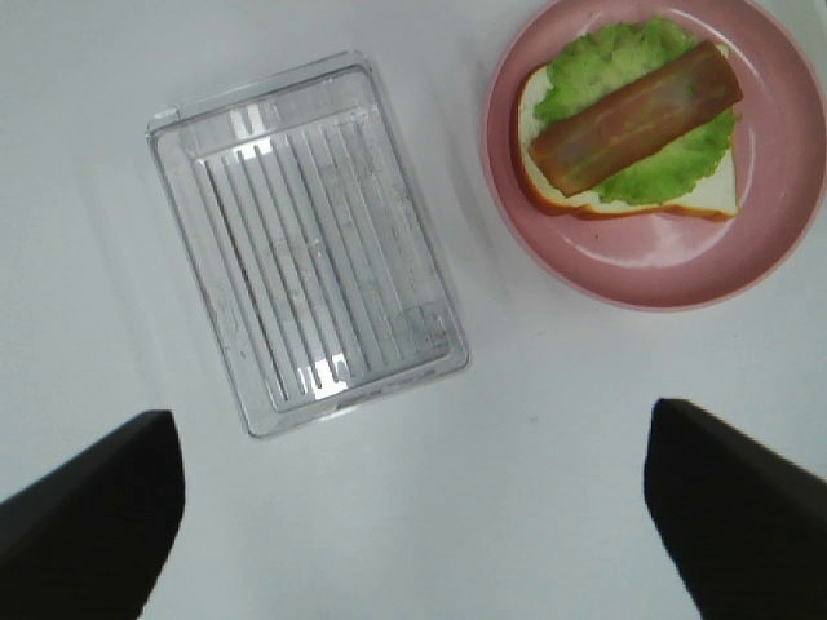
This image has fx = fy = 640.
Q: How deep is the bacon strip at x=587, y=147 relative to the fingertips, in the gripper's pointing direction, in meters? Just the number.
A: 0.278
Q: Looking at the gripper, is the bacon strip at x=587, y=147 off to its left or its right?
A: right
